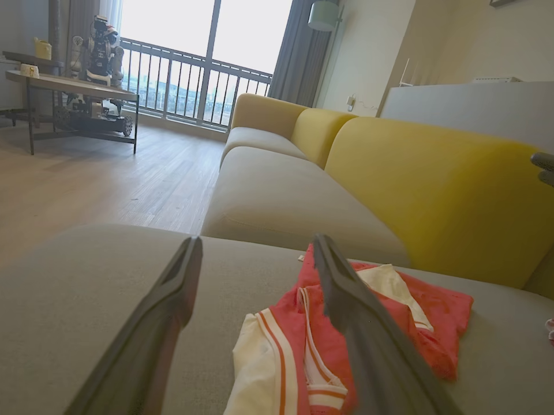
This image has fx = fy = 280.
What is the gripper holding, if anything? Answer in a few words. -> Nothing
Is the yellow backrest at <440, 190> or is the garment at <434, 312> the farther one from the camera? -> the yellow backrest
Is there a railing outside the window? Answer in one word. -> Yes
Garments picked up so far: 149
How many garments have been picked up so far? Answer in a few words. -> 149 garments
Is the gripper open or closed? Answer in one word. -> Open
